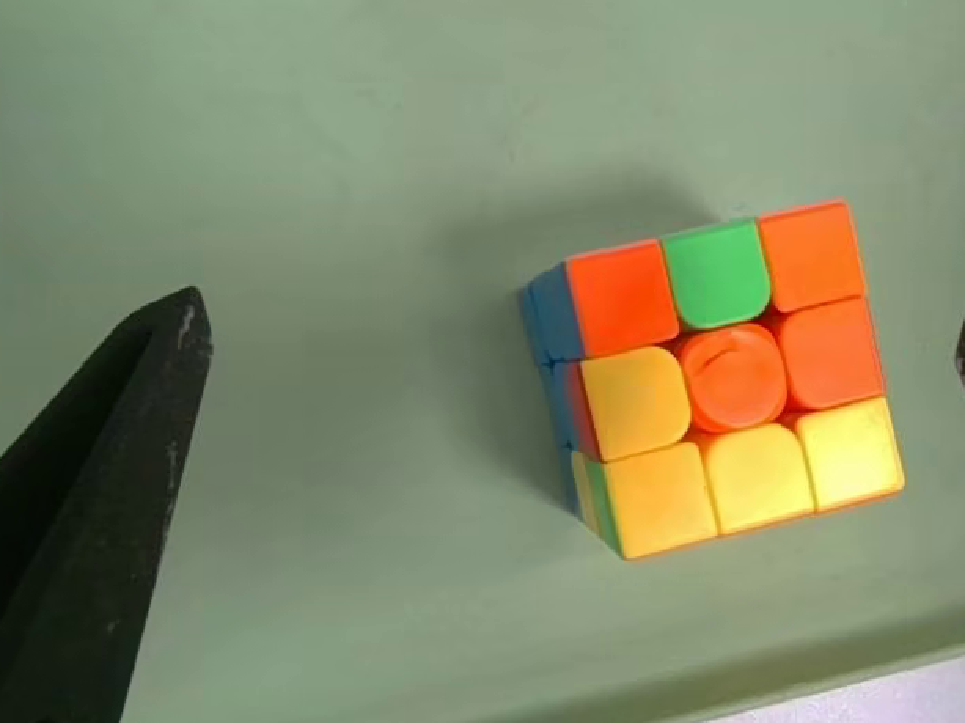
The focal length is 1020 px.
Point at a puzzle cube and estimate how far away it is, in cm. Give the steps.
Position in the image: (731, 379)
Edge pixels: (679, 234), (744, 530)
Apparent size = sqrt((744 - 679)^2 + (530 - 234)^2) = 303 px
Actual size: about 5.4 cm
Distance from the camera = focal length * actual size / apparent size = 1020 * 5.4 / 303 = 18.2 cm
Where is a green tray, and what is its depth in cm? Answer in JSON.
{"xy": [318, 66], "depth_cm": 23.2}
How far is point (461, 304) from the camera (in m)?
0.23
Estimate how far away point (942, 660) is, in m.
0.24
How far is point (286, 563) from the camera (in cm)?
22.9
